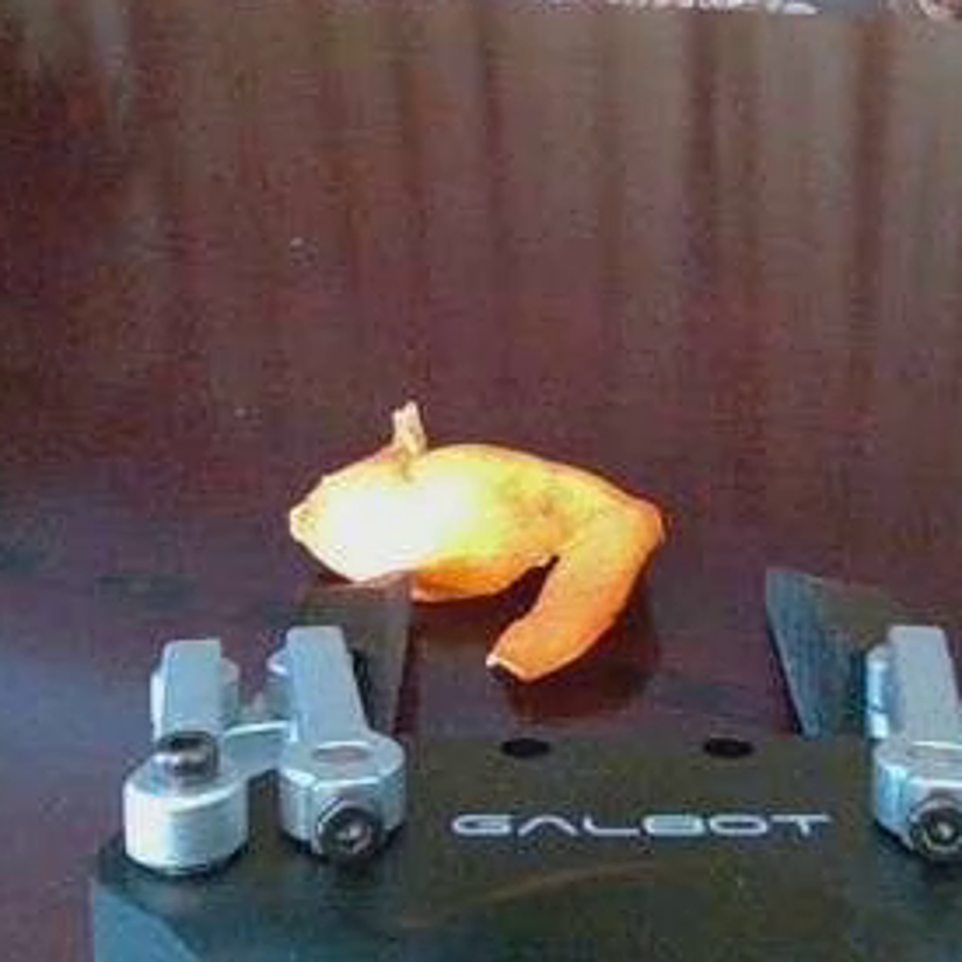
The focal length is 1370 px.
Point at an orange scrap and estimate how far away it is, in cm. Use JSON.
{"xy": [477, 522], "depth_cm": 22.3}
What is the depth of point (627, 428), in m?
0.276
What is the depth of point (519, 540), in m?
0.225
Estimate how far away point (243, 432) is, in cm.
28.2
